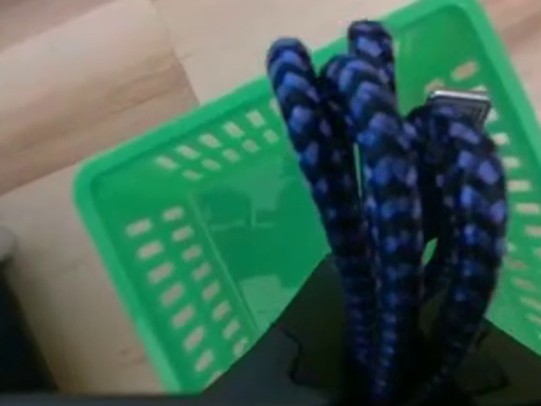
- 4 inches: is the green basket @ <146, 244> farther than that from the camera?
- yep
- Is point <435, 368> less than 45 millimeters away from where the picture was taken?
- nope
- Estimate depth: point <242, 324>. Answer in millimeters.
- 198 millimeters
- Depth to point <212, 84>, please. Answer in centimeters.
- 19.8 centimeters
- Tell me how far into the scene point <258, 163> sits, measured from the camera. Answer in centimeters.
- 19.6 centimeters
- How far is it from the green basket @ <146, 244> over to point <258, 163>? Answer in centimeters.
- 5.2 centimeters
